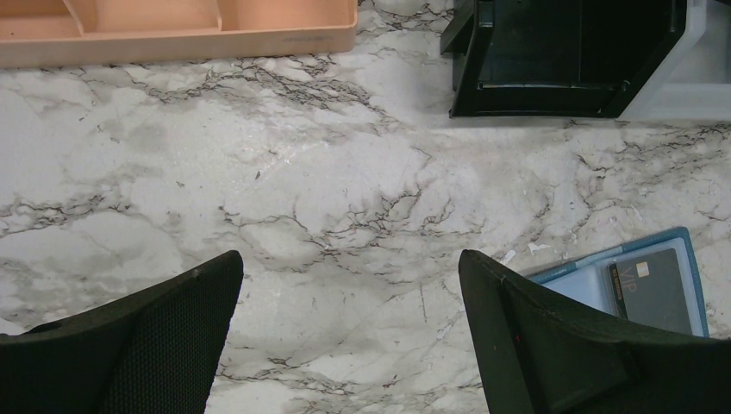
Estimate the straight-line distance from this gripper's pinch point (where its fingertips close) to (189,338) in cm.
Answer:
6.5

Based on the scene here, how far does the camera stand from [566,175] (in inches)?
11.43

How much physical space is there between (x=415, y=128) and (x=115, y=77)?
0.215 metres

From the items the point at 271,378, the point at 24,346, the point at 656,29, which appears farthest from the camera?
the point at 271,378

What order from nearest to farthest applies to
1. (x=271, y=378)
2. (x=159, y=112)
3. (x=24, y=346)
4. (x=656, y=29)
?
(x=24, y=346)
(x=656, y=29)
(x=159, y=112)
(x=271, y=378)

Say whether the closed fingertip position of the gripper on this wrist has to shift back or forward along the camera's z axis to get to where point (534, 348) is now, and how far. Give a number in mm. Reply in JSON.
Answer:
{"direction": "back", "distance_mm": 63}

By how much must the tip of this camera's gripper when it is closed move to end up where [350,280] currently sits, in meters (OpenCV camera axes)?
(-0.007, 0.034, 0.134)

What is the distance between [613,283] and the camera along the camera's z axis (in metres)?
0.289

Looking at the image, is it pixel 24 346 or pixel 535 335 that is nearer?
pixel 24 346

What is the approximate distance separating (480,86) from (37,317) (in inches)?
13.68

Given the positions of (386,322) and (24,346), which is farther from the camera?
(386,322)

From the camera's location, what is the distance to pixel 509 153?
0.937 feet

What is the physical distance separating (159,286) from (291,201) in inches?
6.87

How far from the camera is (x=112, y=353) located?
0.072 meters

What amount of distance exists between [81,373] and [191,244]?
8.74 inches

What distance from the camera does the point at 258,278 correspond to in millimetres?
277

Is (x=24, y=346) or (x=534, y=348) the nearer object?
(x=24, y=346)

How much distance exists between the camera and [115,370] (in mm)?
73

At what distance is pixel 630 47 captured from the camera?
236 mm

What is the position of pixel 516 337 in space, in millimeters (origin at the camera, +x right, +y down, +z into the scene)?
(38, 32, 95)

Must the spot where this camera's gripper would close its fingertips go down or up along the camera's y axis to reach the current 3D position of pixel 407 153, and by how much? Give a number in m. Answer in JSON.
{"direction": "up", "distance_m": 0.062}

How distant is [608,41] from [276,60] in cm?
23.2

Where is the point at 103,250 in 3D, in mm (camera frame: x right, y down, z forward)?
(-192, 28, 267)

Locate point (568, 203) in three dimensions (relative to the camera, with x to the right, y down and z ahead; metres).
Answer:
(0.157, -0.006, 0.292)

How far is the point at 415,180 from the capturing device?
0.923 feet

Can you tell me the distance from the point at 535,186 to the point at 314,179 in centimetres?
17.0

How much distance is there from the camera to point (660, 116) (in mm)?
261
